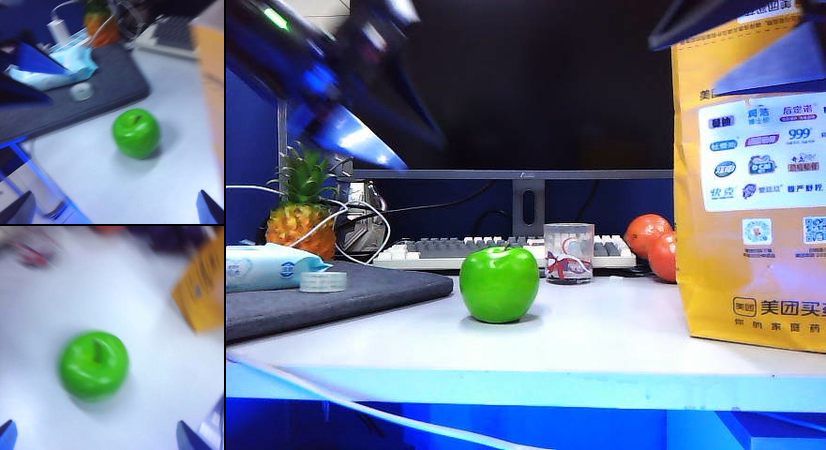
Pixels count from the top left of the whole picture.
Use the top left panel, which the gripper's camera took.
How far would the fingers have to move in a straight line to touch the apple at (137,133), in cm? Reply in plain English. Around 22.7 cm, I'd say.
